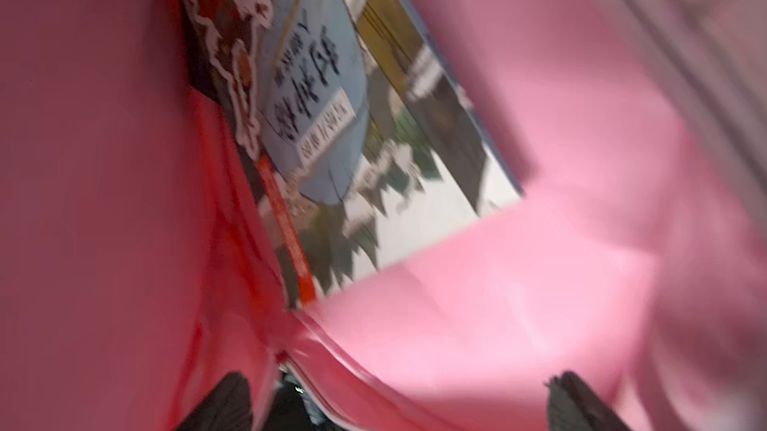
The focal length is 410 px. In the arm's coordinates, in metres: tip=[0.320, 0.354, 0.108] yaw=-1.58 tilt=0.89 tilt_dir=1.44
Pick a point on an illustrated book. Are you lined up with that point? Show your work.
Illustrated book: pixel (350, 92)
Going straight down, the gripper lands at: (546, 304)
Gap right in the picture: about -0.092 m
Gap up in the picture: about 0.043 m
Picture right, in the arm's axes = (cos(yaw), sin(yaw)) = (cos(-1.58), sin(-1.58)) = (-0.009, -1.000)
Picture up, in the arm's axes = (-sin(yaw), cos(yaw)) = (1.000, -0.009)
Move = gap right * picture right + gap up * picture up = -0.092 * (-0.009, -1.000) + 0.043 * (1.000, -0.009) = (0.044, 0.092) m
Goal = tip + move = (0.320, 0.354) + (0.044, 0.092) = (0.364, 0.446) m
Length of the move = sqrt(0.044^2 + 0.092^2) = 0.102 m
Lined up (within 0.02 m)? 0.102 >= 0.02, so no
